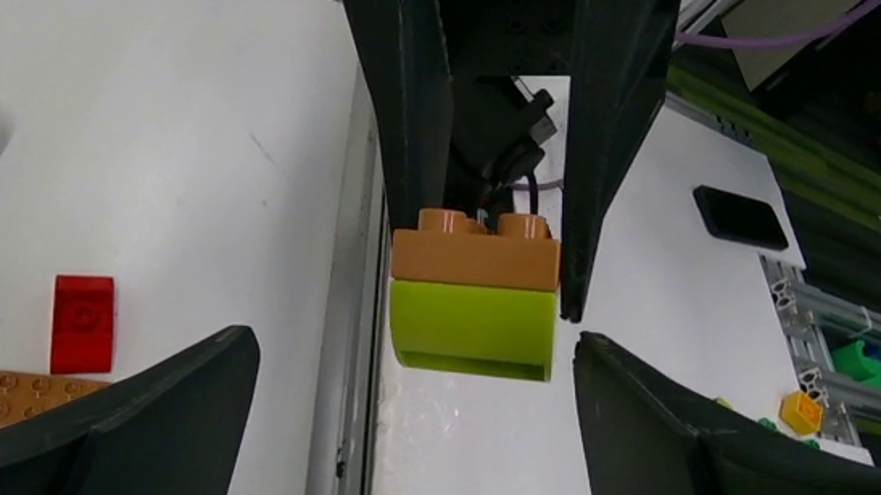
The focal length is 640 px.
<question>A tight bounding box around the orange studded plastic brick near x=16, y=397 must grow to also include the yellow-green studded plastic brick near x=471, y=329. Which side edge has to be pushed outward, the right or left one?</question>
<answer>right</answer>
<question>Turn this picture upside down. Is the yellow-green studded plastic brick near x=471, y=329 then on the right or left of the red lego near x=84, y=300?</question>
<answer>left</answer>
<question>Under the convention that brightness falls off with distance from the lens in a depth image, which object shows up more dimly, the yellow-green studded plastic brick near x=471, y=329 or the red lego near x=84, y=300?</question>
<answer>the red lego</answer>
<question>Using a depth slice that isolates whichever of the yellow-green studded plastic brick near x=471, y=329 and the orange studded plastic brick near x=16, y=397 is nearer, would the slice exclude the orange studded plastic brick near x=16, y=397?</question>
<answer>yes</answer>
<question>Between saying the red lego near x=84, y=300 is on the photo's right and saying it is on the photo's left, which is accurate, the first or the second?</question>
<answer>the second</answer>
